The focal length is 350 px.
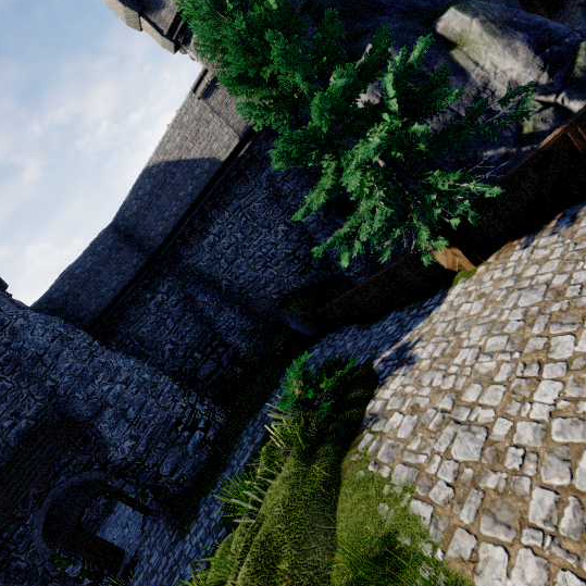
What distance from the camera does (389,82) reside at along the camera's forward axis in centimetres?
647

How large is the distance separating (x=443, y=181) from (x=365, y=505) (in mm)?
6397

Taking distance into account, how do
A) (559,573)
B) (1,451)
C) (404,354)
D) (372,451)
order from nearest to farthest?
(559,573), (372,451), (404,354), (1,451)

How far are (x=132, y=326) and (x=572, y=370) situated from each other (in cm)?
1870

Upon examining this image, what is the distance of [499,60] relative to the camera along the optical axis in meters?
10.6

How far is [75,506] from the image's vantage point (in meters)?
15.8

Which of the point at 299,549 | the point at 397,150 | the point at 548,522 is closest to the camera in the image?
the point at 548,522

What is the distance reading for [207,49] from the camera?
778 cm

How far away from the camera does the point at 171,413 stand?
1623cm

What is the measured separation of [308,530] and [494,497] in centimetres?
270

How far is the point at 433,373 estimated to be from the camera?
618cm

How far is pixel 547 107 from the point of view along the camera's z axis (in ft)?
34.7

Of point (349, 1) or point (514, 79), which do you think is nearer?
point (514, 79)

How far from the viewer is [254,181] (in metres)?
15.0

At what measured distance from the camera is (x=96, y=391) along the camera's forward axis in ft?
49.8

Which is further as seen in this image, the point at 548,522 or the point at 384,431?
the point at 384,431

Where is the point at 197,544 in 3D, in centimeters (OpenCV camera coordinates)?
(-324, 843, 1230)

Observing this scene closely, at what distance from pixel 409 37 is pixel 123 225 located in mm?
14964

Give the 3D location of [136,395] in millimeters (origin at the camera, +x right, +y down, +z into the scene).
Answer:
(-6958, 4478, 15719)

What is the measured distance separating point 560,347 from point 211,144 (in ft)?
44.0

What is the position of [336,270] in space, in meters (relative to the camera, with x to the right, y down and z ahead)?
(2.05, -1.13, 16.47)

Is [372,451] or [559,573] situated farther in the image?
[372,451]

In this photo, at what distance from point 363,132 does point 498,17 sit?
779 centimetres
